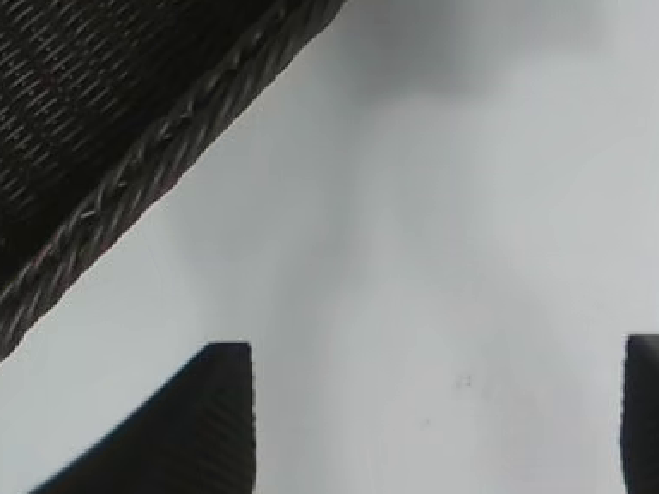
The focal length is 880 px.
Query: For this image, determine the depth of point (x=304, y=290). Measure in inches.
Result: Somewhere near 14.1 in.
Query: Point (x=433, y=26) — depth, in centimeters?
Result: I'd estimate 33.0 cm.
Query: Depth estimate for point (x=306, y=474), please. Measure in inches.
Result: Close to 14.2 in.
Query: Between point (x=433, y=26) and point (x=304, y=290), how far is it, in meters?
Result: I get 0.116 m.
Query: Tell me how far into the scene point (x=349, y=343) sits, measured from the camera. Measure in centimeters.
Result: Point (x=349, y=343) sits about 35.3 cm away.
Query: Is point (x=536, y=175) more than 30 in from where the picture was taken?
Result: no
